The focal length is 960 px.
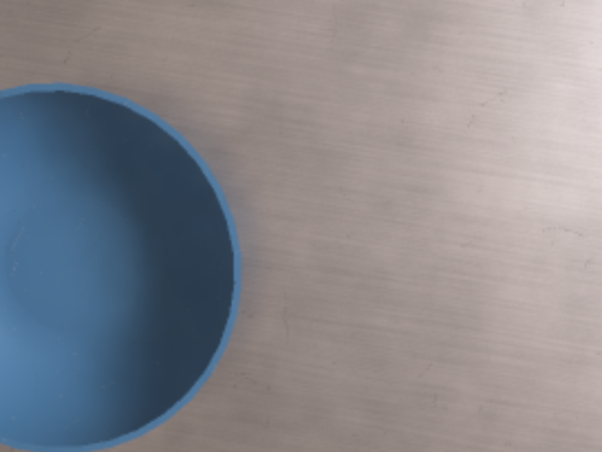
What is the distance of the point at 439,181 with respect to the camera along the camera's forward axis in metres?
0.42

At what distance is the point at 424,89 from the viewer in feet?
1.37

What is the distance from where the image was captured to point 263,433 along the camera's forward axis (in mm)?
424

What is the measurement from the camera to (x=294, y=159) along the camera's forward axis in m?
0.42

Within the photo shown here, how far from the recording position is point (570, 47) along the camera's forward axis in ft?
1.38

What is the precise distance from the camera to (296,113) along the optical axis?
1.368ft

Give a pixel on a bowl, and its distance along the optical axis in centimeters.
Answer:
[56,267], 41.3 centimeters

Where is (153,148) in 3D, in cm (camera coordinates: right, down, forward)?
(-6.1, -3.2, 39.3)

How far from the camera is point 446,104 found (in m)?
0.42

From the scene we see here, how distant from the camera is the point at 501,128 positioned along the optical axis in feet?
1.38

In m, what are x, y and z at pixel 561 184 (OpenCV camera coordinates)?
(0.110, -0.017, 0.423)
